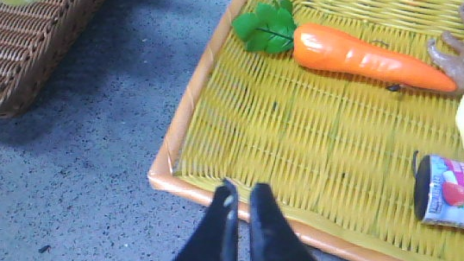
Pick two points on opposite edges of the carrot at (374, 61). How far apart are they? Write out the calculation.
True span ≈ 13.7 cm
Opposite edges: (293, 41), (454, 81)
Apparent span = √((454 - 293)² + (81 - 41)²) = 166 px
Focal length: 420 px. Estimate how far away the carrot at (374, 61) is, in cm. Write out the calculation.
Depth = focal length · true span / apparent span = 420 · 13.7 / 166 = 34.7 cm
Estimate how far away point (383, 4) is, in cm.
41.4
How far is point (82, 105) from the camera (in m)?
0.416
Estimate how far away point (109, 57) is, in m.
0.448
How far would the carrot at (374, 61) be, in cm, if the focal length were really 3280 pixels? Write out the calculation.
Depth = focal length · true span / apparent span = 3280 · 13.7 / 166 = 270.7 cm
